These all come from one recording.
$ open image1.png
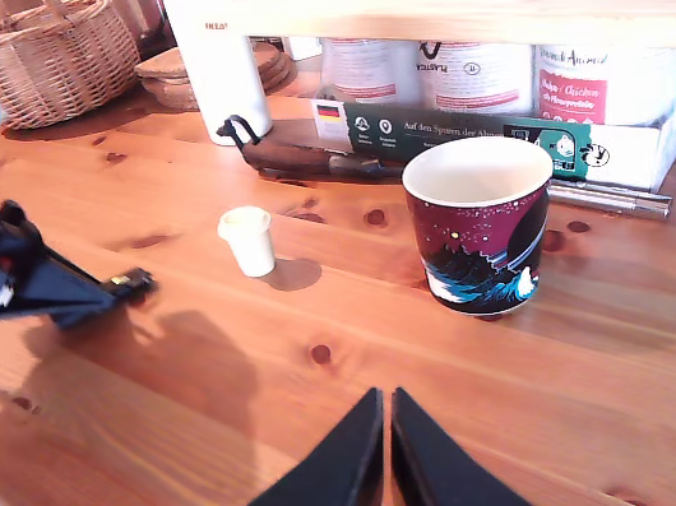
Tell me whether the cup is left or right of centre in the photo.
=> right
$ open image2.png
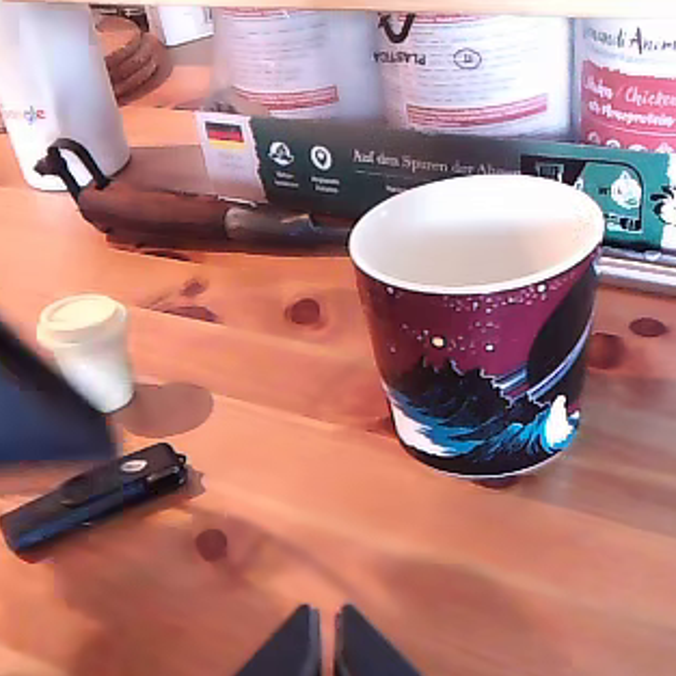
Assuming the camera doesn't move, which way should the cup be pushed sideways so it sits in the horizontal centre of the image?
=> right
